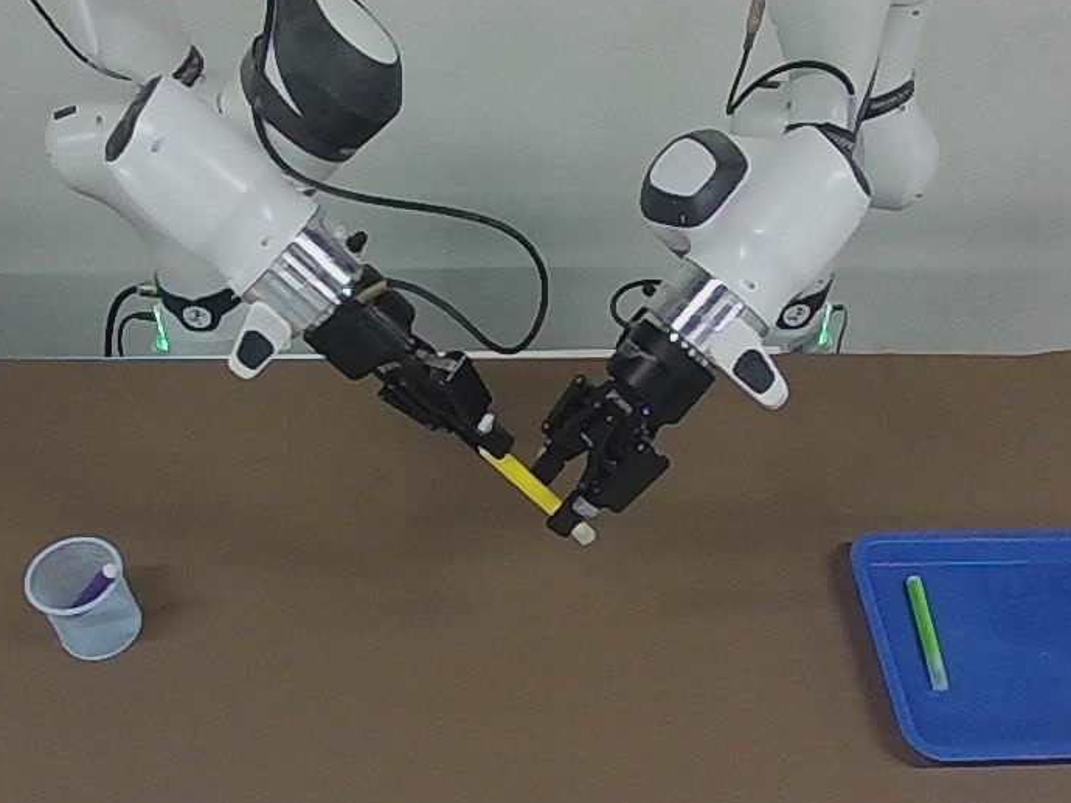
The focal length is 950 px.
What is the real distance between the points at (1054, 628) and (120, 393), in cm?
111.9
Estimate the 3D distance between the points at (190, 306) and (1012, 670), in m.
1.083
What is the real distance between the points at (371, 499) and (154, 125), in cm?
55.4
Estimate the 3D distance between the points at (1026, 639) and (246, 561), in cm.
84.9
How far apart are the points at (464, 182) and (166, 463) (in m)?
0.894
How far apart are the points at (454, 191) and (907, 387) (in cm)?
92.8
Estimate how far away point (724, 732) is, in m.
0.949
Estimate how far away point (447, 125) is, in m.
1.649
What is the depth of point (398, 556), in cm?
106.4
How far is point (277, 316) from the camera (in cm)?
67.4
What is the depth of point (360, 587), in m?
1.039
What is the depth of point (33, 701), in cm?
95.2
